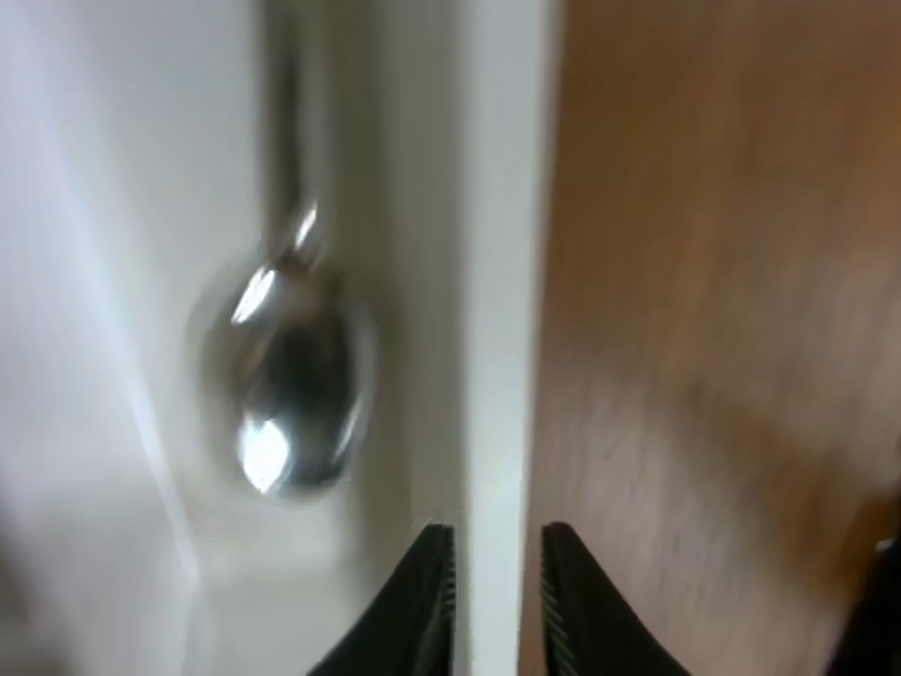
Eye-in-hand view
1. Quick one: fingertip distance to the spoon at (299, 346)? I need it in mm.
98mm
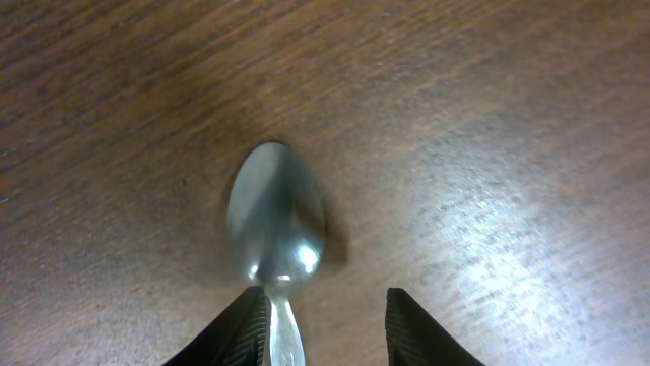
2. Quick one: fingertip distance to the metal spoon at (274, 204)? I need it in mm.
31mm
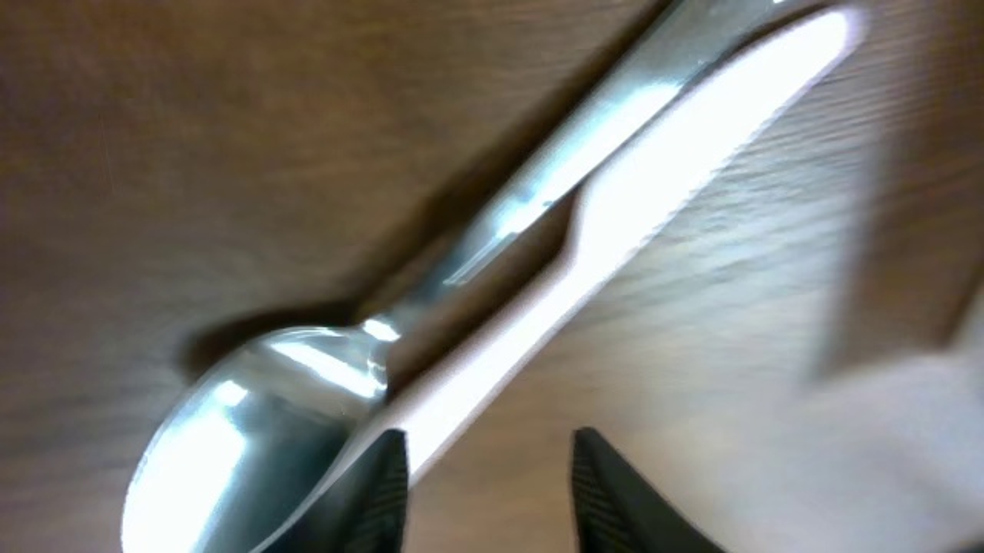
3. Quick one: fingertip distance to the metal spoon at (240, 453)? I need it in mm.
55mm
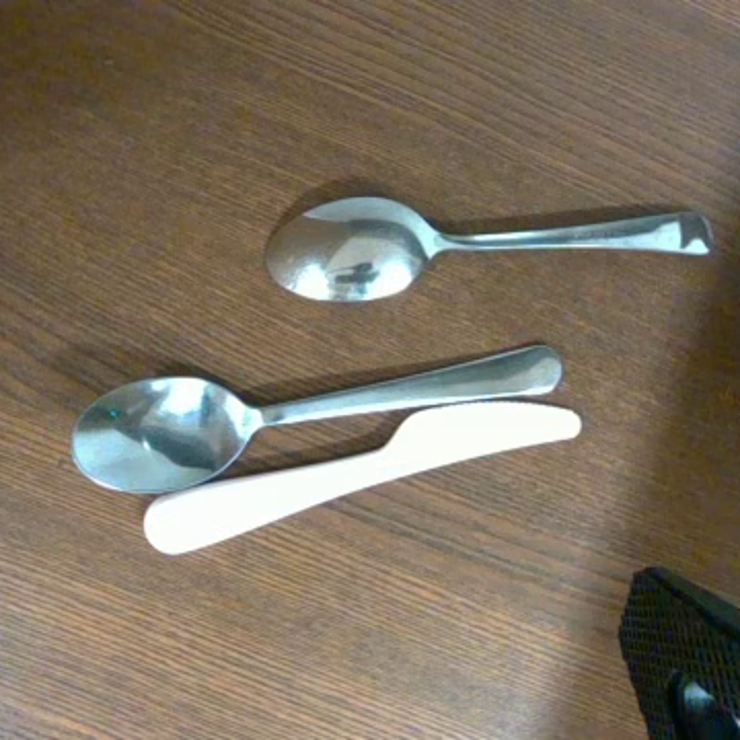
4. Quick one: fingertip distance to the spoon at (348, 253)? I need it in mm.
189mm
